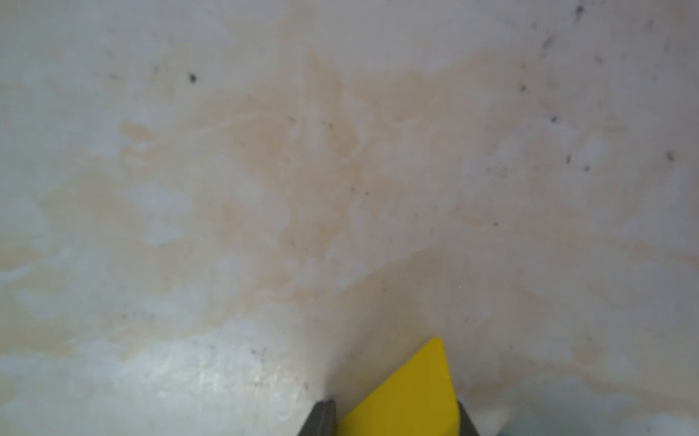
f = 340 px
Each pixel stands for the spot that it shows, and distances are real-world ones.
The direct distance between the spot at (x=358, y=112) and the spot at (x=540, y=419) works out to 4 in.
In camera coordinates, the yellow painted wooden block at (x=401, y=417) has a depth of 3 in.
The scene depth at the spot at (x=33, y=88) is 3 in.
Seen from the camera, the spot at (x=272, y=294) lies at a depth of 4 in.
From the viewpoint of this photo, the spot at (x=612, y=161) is 3 in away.
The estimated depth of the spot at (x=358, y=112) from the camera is 3 in.
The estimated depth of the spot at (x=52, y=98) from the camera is 3 in.
